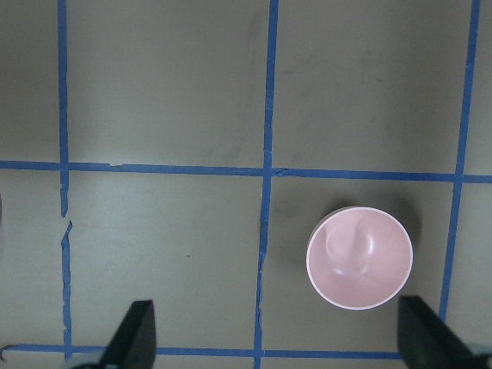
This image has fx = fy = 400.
Would moving the gripper 0.2m in its pointing direction leave it still before the bowl at 359,249? (yes/no) Yes
Give the horizontal offset in the image from the fingertips to the bowl at 359,249. 0.128m right
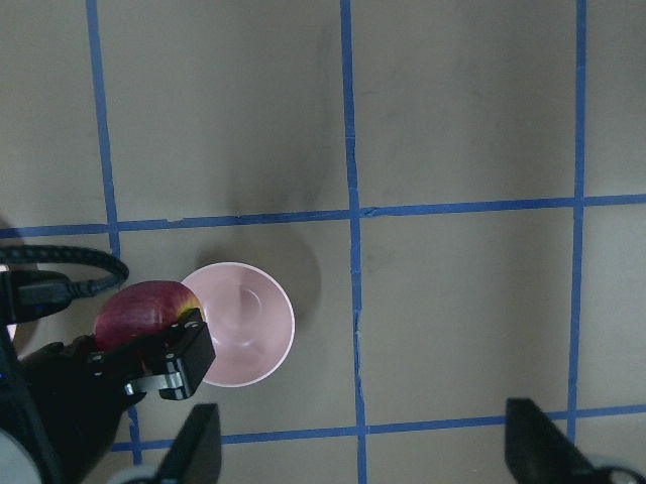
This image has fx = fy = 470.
Would moving the gripper 0.1m in its pointing direction leave it still before the bowl at 245,305? (yes/no) Yes
Give the horizontal offset in the image from the fingertips to the bowl at 245,305. 0.097m left
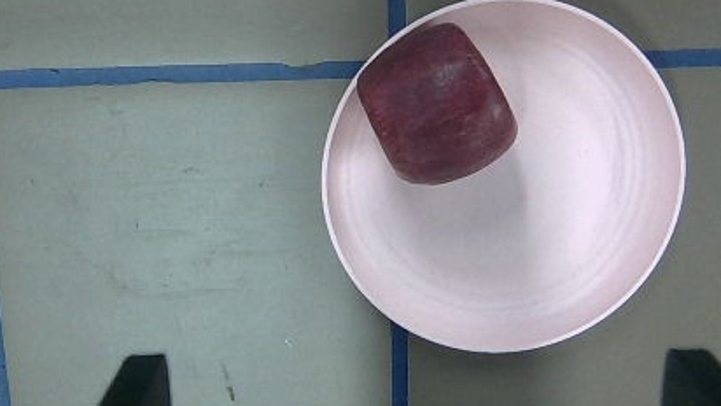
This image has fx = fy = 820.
Would moving the gripper 0.6m in its pointing direction leave it still before the bowl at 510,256? (yes/no) No
Give the horizontal offset in the image from the fingertips to the bowl. 0.071m right
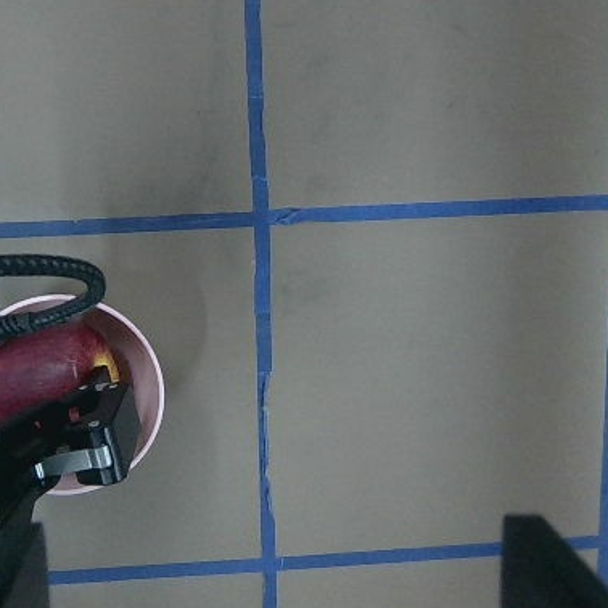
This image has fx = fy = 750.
Would moving the gripper 0.098m in its pointing direction leave it still before the apple? (yes/no) Yes
Give the horizontal offset in the image from the fingertips to the apple. 0.109m left
